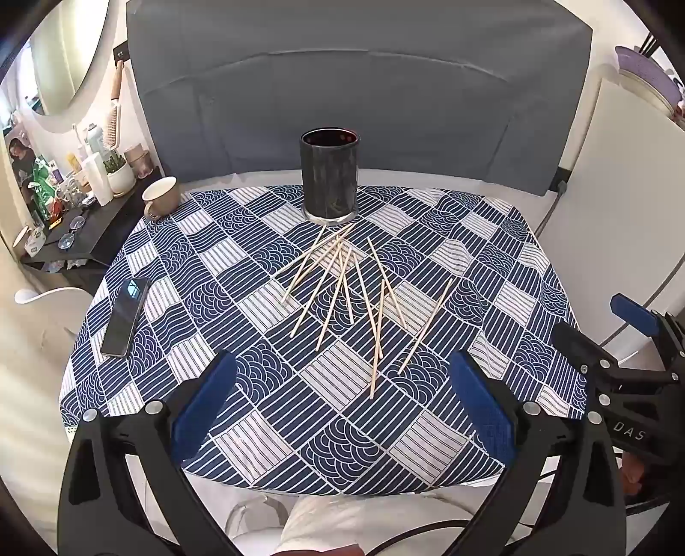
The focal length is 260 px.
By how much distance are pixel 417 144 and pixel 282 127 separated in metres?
0.32

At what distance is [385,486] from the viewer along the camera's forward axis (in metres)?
0.23

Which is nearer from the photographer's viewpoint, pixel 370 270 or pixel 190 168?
pixel 370 270

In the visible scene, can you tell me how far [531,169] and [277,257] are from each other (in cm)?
72.4

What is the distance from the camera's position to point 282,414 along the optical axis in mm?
286

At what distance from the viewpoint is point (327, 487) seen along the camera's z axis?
228 mm

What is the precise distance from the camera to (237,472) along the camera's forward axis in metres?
0.23

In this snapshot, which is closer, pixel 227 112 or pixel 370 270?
pixel 370 270

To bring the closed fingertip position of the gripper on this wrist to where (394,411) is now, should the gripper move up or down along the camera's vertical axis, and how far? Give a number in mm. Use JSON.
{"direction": "down", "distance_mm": 128}

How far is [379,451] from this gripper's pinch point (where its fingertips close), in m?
0.21

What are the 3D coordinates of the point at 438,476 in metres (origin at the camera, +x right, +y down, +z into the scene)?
(0.116, 0.236, 0.232)

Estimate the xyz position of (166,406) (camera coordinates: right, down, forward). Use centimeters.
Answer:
(-5.8, 4.3, 6.6)

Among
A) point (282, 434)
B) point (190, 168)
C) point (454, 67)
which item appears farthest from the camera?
point (190, 168)

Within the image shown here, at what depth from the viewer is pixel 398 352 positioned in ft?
1.12

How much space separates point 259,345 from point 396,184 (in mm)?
518

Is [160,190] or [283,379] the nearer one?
[283,379]

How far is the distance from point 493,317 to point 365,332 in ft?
0.70

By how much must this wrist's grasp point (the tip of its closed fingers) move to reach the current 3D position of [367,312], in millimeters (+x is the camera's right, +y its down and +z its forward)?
(39, 15, 251)

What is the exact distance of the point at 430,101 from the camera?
0.47 meters

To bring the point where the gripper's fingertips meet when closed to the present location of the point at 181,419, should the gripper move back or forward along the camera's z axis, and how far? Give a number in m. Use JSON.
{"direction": "back", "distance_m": 0.067}

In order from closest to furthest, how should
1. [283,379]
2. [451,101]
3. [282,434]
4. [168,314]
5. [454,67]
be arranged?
[282,434] → [283,379] → [168,314] → [454,67] → [451,101]

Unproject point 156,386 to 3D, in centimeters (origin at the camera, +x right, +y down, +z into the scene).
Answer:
(-26.7, 15.6, 28.9)

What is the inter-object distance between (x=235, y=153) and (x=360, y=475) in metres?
0.71

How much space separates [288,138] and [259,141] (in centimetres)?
7.3

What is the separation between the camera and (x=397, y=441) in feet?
0.87

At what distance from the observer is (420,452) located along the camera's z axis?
25.5 cm

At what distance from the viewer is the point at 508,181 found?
0.61 m
